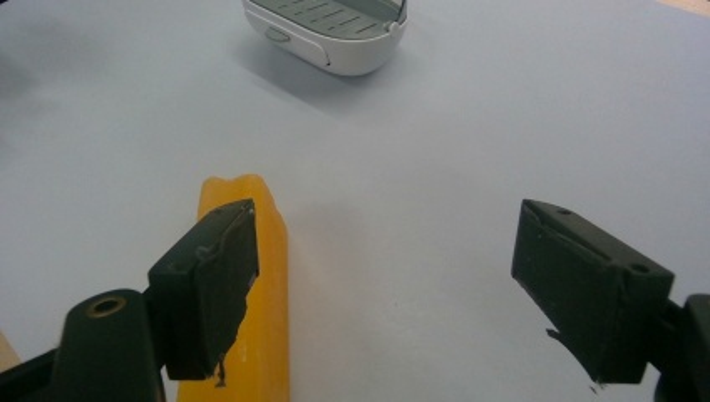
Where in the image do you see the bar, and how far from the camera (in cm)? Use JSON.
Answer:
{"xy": [273, 283], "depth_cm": 17.1}

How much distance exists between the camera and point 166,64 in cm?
31.3

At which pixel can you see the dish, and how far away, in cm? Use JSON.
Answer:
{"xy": [327, 32], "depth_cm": 25.5}

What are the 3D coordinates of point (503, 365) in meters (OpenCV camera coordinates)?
(0.077, 0.085, 0.186)

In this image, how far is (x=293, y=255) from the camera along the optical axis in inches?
8.74

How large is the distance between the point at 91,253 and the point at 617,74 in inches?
15.56

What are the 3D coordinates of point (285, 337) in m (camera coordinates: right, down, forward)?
(-0.036, 0.071, 0.188)

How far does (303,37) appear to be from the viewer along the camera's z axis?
25.4cm

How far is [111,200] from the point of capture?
25.0 centimetres

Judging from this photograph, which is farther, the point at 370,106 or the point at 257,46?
the point at 257,46

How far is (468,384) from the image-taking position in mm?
183

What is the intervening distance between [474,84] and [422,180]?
9.8cm

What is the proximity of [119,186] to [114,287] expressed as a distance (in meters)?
0.074

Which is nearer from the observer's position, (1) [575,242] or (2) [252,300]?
(1) [575,242]

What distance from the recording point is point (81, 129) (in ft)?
0.927

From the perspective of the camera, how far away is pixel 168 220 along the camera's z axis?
0.240 m

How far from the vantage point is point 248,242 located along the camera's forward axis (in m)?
0.091

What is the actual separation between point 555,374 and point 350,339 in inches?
4.15

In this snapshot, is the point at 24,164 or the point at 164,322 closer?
the point at 164,322
